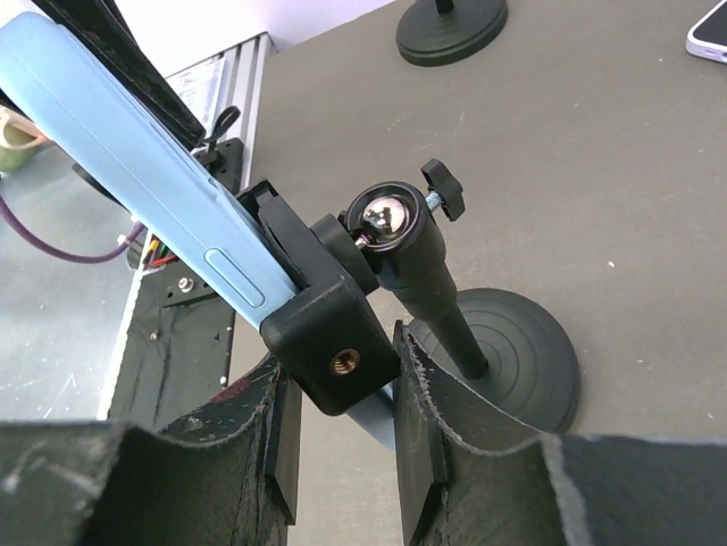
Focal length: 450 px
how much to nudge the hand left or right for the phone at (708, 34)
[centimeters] 25.3 centimeters to the right.
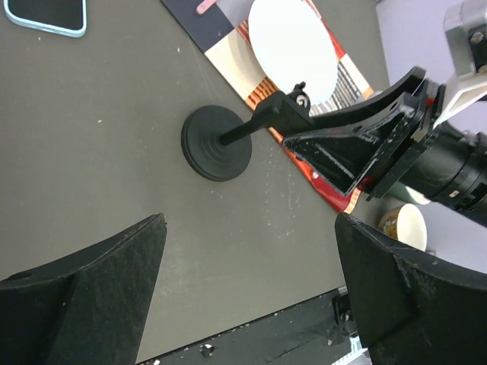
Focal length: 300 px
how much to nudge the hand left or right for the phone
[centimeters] 21.7 centimeters to the left.
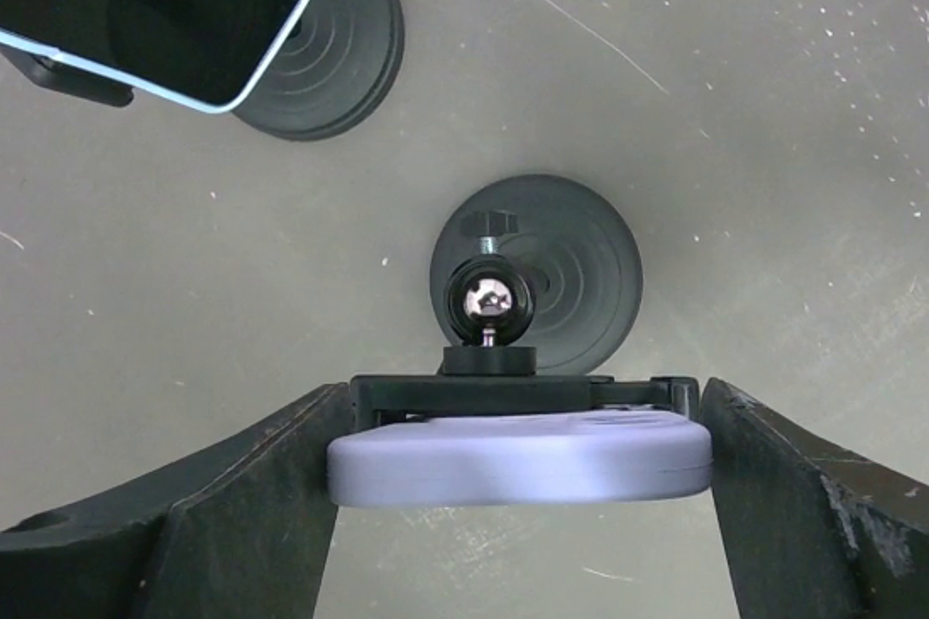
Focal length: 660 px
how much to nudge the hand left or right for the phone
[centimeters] 10.8 centimeters to the left.
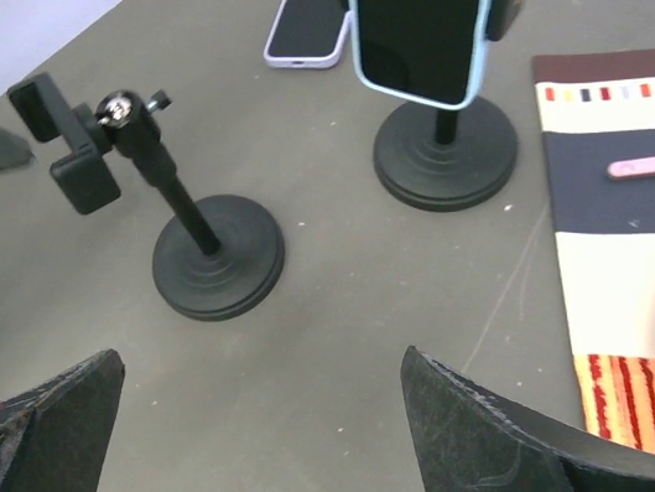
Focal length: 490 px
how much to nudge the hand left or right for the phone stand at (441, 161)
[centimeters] 13.5 centimeters to the right.
